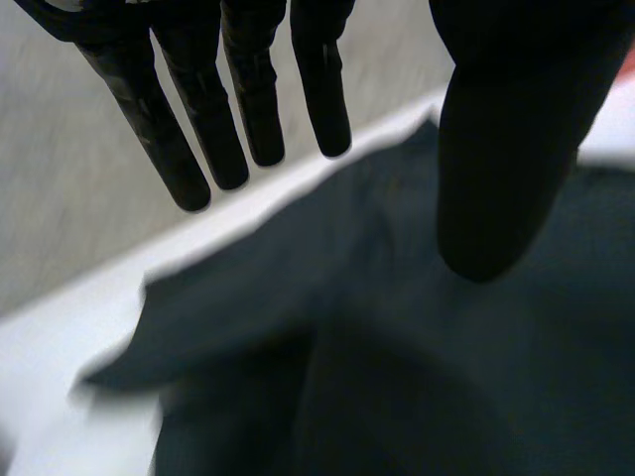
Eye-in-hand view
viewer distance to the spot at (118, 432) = 0.333 m
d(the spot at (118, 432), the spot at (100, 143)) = 0.448 m
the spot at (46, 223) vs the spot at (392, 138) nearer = the spot at (46, 223)
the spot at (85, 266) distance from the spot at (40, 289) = 0.070 m
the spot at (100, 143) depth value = 0.601 m
